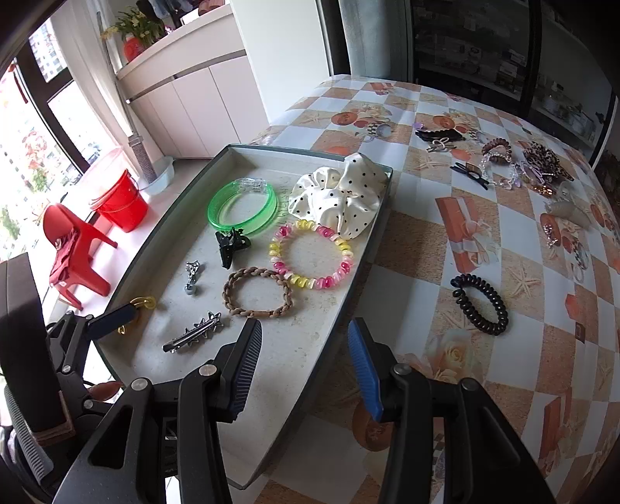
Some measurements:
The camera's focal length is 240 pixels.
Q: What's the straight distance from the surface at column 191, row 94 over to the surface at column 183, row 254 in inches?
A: About 42.9 inches.
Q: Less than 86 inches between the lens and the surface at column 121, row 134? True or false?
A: True.
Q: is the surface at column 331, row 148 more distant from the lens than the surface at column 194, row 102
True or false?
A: False.
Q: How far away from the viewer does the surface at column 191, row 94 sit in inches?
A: About 32.8 inches.
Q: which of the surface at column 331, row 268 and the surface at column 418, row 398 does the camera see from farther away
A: The surface at column 331, row 268.
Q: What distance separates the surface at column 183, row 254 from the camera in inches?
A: About 9.3 inches.
